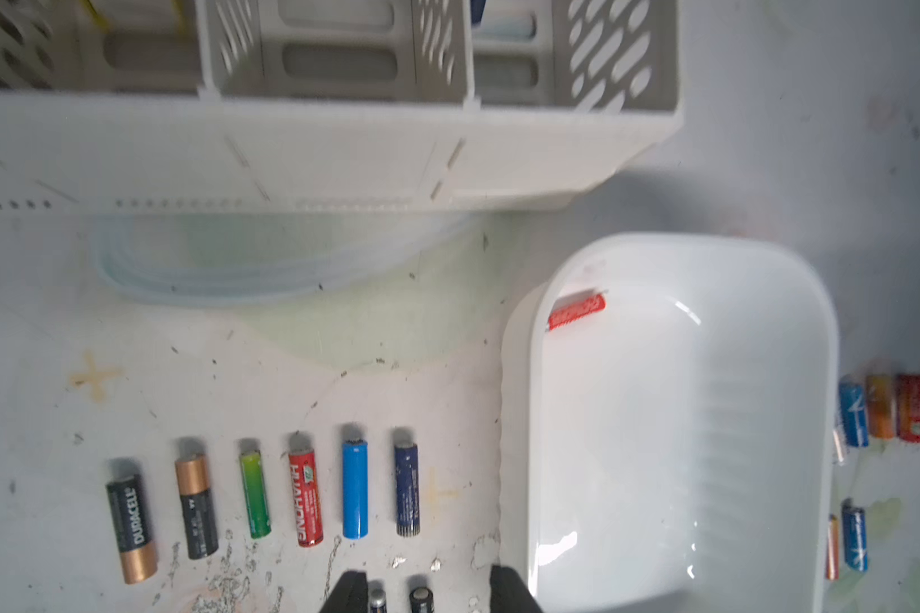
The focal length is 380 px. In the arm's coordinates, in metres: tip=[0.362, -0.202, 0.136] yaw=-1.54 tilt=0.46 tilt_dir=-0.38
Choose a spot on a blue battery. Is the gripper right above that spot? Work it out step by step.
Blue battery: at (355, 449)
Going straight down, the gripper lands at: (387, 439)
Error right in the picture ≈ -0.018 m
Error up in the picture ≈ -0.001 m
Picture right, in the arm's axes = (cos(yaw), sin(yaw)) = (cos(-1.54), sin(-1.54)) = (0.031, -1.000)
Picture up, in the arm's axes = (-sin(yaw), cos(yaw)) = (1.000, 0.031)
Move = error right * picture right + error up * picture up = -0.018 * (0.031, -1.000) + (-0.001) * (1.000, 0.031) = (-0.002, 0.018) m
New position = tip + move = (0.362, -0.202) + (-0.002, 0.018) = (0.360, -0.184) m
Distance to move = sqrt((-0.002)^2 + 0.018^2) = 0.018 m
Lined up (within 0.02 m)? 0.018 < 0.02, so yes
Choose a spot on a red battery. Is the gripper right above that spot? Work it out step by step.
Red battery: at (302, 456)
Going straight down, the gripper lands at: (387, 439)
Error right in the picture ≈ -0.045 m
Error up in the picture ≈ -0.003 m
Picture right, in the arm's axes = (cos(yaw), sin(yaw)) = (cos(-1.54), sin(-1.54)) = (0.031, -1.000)
Picture up, in the arm's axes = (-sin(yaw), cos(yaw)) = (1.000, 0.031)
Move = error right * picture right + error up * picture up = -0.045 * (0.031, -1.000) + (-0.003) * (1.000, 0.031) = (-0.004, 0.045) m
New position = tip + move = (0.362, -0.202) + (-0.004, 0.045) = (0.358, -0.157) m
Distance to move = sqrt((-0.004)^2 + 0.045^2) = 0.045 m
Lined up (within 0.02 m)? 0.045 >= 0.02, so no
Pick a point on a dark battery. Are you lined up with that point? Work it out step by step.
Dark battery: at (194, 487)
Going straight down, the gripper lands at: (387, 439)
Error right in the picture ≈ -0.098 m
Error up in the picture ≈ -0.015 m
Picture right, in the arm's axes = (cos(yaw), sin(yaw)) = (cos(-1.54), sin(-1.54)) = (0.031, -1.000)
Picture up, in the arm's axes = (-sin(yaw), cos(yaw)) = (1.000, 0.031)
Move = error right * picture right + error up * picture up = -0.098 * (0.031, -1.000) + (-0.015) * (1.000, 0.031) = (-0.018, 0.098) m
New position = tip + move = (0.362, -0.202) + (-0.018, 0.098) = (0.344, -0.104) m
Distance to move = sqrt((-0.018)^2 + 0.098^2) = 0.100 m
Lined up (within 0.02 m)? 0.100 >= 0.02, so no
